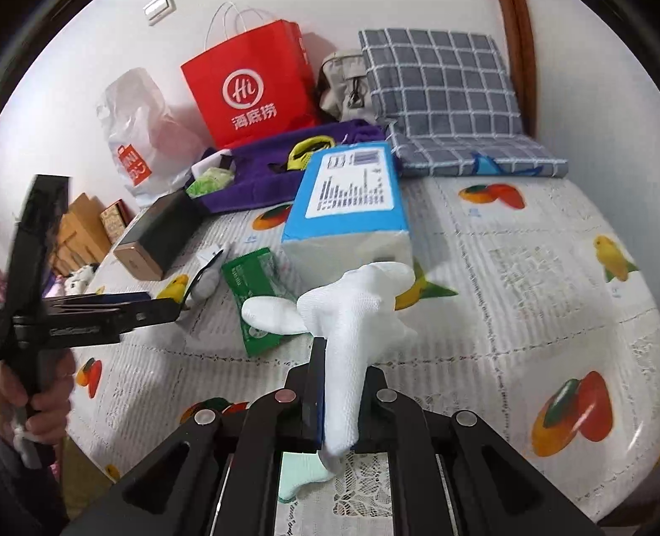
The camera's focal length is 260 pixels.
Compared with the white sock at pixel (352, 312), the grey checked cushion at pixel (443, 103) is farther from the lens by 230 millimetres.
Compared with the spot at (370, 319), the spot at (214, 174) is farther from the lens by 282 millimetres.
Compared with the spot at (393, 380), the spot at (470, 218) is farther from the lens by 82 millimetres.
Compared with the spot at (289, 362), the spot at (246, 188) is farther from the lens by 146 millimetres.
